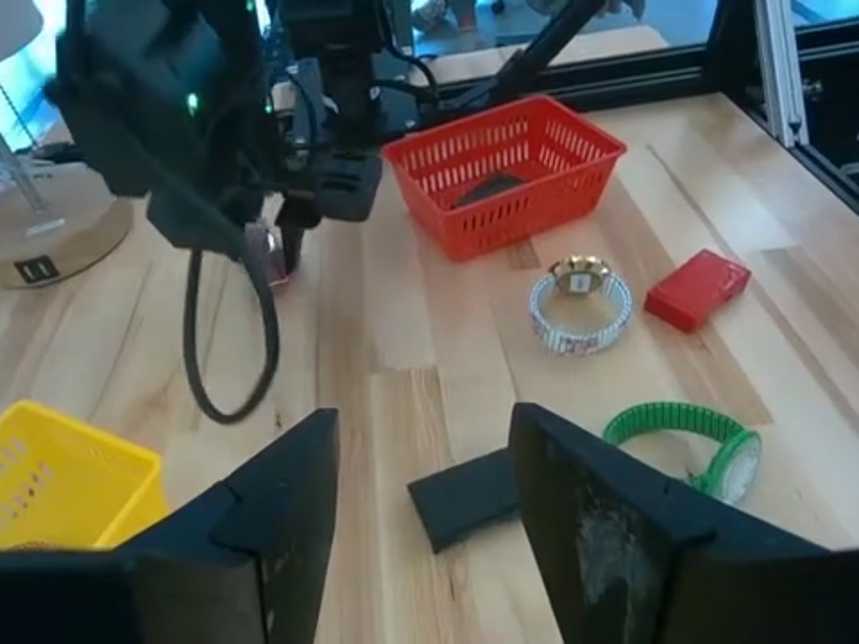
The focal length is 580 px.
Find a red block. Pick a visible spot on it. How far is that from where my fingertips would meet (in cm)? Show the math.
Where the fingertips would meet: at (431, 429), depth ≈ 11.0 cm
Red block: at (705, 283), depth ≈ 36.9 cm
Ahead = object depth - fingertip depth = 36.9 - 11.0 = 25.9 cm
Right of the fingertips ≈ 20.0 cm
Down from the fingertips ≈ -4.7 cm
Straight-line distance = sqrt(ahead^2 + right^2 + down^2) = sqrt(25.9^2 + 20.0^2 + (-4.7)^2) = 33.1 cm
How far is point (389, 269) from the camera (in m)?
0.449
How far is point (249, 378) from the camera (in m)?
0.390
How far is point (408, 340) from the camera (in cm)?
39.3
